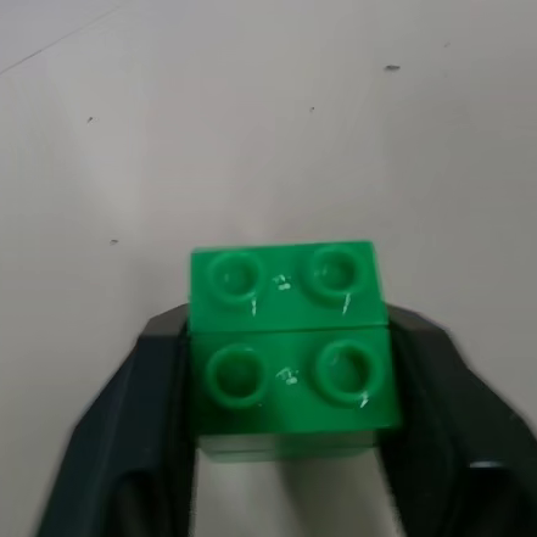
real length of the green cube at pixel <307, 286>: 32 mm
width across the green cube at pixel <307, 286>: 15 mm
